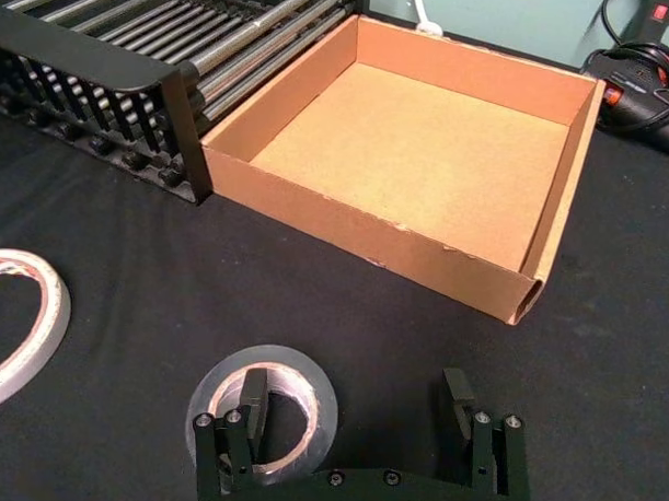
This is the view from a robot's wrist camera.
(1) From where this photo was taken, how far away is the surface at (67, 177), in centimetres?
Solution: 29.1 cm
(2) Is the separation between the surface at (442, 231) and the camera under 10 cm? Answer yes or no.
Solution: no
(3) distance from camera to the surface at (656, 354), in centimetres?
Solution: 21.2 cm
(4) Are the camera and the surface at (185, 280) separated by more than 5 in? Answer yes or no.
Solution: yes
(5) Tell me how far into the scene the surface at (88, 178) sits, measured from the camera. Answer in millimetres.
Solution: 290 mm
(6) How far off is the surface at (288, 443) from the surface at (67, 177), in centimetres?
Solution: 23.4 cm
